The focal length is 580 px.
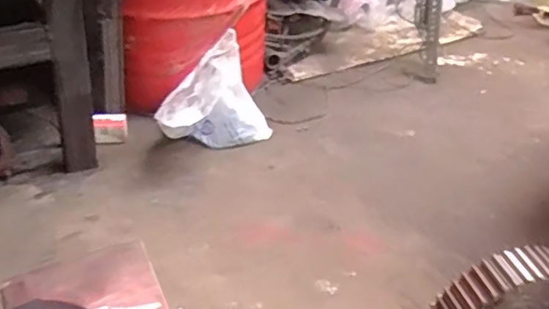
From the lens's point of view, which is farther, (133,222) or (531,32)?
(531,32)

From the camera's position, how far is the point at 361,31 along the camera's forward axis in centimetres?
230.0

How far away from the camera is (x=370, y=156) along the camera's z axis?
1.617 m

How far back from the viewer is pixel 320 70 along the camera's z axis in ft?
6.551

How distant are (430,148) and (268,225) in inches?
23.17

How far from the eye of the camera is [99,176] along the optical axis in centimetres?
145.3

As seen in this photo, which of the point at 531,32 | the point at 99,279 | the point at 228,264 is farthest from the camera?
the point at 531,32

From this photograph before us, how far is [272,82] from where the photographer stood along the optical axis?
195.5 centimetres

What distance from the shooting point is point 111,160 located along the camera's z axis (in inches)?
61.58

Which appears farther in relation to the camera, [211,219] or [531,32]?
[531,32]

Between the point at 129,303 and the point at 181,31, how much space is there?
2.902 ft

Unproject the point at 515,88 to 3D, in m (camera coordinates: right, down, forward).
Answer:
(0.827, -0.227, 2.000)

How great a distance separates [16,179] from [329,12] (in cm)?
128.1

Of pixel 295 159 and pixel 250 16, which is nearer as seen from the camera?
pixel 295 159

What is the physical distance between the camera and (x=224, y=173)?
58.00 inches

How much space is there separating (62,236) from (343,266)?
2.012 ft

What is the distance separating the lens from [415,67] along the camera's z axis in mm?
2079

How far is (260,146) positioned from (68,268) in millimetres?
705

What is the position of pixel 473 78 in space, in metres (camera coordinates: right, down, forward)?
(0.696, -0.265, 2.042)

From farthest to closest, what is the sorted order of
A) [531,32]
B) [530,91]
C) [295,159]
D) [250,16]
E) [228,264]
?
1. [531,32]
2. [530,91]
3. [250,16]
4. [295,159]
5. [228,264]

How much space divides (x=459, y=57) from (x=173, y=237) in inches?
54.47

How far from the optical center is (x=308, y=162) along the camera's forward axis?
1.567 meters

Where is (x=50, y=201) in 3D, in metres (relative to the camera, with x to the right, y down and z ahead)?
(-0.523, 0.110, 1.362)
